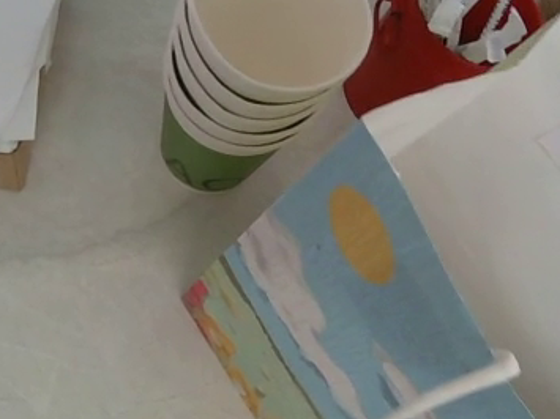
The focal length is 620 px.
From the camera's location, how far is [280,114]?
0.952ft

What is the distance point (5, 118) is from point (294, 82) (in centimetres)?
16.1

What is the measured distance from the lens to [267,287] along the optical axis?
25.5 centimetres

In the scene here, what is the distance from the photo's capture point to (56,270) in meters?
0.38

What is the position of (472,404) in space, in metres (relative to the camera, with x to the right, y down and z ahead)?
(0.051, 0.052, 0.164)

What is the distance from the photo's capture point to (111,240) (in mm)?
393

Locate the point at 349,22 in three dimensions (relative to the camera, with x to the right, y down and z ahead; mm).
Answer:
(34, -91, 301)

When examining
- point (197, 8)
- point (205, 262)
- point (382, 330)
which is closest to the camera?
point (382, 330)

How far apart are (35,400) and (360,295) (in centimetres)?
24.4

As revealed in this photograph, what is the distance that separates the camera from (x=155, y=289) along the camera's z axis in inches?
15.43

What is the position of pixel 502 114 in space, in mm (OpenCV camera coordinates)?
(89, -38, 247)

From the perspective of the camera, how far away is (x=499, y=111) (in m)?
0.25

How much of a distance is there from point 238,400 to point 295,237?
210mm

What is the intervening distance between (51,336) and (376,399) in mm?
223

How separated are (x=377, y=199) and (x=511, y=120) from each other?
0.11 m

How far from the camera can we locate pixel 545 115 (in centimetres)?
23.4

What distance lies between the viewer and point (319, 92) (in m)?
0.28

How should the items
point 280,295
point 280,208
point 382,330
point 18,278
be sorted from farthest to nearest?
point 18,278, point 280,295, point 280,208, point 382,330

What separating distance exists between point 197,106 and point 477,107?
5.14 inches

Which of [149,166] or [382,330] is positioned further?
[149,166]

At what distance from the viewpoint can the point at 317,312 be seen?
0.727 feet

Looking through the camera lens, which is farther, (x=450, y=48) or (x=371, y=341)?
(x=450, y=48)

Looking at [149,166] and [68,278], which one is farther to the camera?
[149,166]
